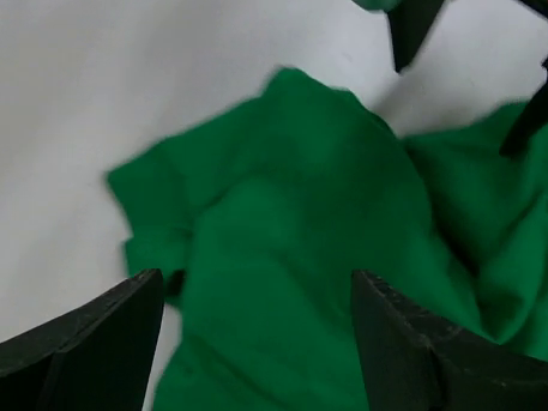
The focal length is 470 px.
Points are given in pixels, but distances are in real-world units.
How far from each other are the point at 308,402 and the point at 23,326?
208 millimetres

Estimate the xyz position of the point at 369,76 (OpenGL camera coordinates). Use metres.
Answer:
(0.067, 0.091, -0.334)

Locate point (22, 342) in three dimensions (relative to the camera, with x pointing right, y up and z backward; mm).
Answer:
(-48, -26, -87)

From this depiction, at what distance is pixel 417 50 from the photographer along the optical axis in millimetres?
271

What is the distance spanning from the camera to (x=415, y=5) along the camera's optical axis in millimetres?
239

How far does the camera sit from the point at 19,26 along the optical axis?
37.5 centimetres

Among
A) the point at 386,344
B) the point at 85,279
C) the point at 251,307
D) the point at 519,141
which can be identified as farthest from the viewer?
the point at 85,279

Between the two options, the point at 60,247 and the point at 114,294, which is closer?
the point at 114,294

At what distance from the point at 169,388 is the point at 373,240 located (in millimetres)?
153

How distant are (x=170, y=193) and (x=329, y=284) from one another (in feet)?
0.394

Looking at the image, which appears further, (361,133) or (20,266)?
(20,266)

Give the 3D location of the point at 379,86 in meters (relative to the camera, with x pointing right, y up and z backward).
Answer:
(0.074, 0.083, -0.332)

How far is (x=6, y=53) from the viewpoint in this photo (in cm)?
37.1

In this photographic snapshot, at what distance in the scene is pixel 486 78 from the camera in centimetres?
32.4

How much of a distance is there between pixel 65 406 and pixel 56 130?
31.6 centimetres

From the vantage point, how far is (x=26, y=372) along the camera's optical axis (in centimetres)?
7.0

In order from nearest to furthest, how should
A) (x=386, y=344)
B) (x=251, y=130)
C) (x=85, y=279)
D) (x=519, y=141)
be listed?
(x=386, y=344) → (x=519, y=141) → (x=251, y=130) → (x=85, y=279)

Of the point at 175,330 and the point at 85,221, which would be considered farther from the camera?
the point at 85,221

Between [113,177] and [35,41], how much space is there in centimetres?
13.9

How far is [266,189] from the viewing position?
29.1cm

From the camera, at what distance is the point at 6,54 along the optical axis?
0.371 meters

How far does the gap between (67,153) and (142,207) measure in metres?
0.082

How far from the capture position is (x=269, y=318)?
0.275 m
